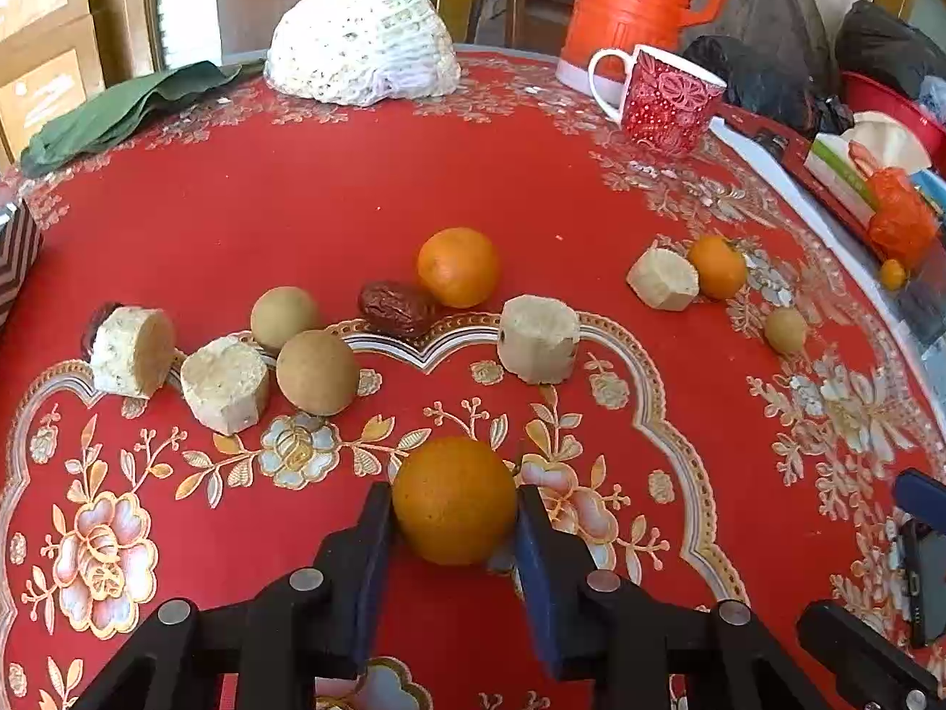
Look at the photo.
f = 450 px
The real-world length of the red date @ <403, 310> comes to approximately 28 mm.
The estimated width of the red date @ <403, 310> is 19 mm.
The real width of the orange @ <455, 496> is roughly 31 mm.
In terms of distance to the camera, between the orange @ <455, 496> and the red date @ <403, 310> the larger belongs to the red date.
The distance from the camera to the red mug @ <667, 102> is 267 mm.
